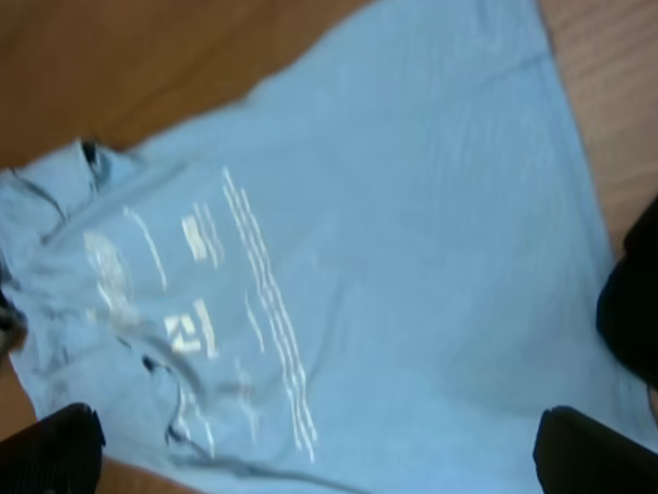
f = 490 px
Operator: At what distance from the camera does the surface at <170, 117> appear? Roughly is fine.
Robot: About 45 centimetres from the camera.
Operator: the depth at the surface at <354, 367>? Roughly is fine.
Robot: That's 39 centimetres.
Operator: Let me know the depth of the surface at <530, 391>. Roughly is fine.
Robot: I'd say 32 centimetres.
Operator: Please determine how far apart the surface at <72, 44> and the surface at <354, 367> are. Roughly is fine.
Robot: Best guess: 44 centimetres.
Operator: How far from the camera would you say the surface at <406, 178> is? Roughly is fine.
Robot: Roughly 34 centimetres from the viewpoint.
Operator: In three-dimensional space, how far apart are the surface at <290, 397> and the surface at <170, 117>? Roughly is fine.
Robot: Approximately 28 centimetres.
